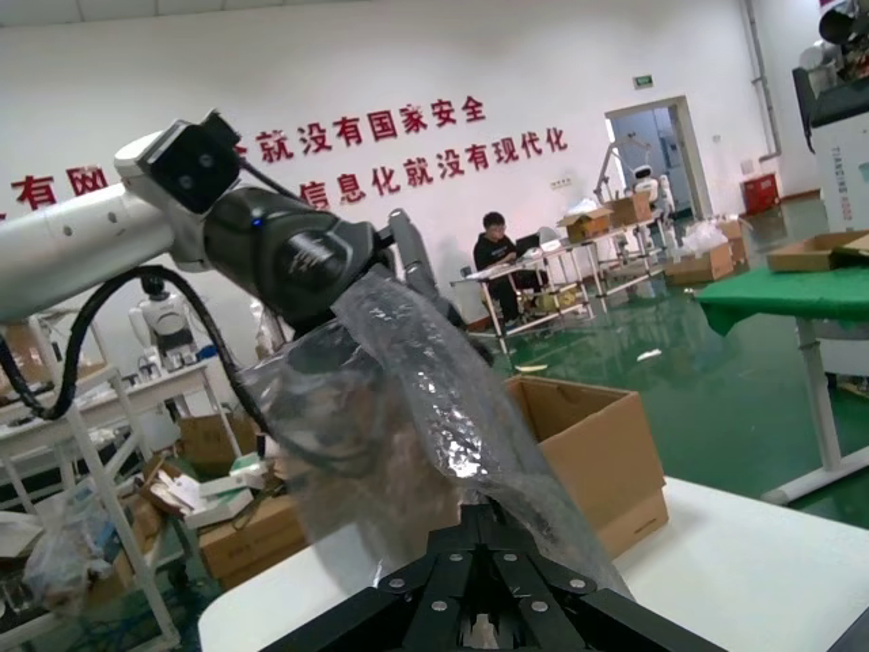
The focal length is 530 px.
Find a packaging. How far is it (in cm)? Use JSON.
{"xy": [592, 433], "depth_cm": 57.7}
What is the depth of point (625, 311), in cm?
468.8
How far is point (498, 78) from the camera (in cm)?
555.9
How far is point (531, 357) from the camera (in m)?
4.220
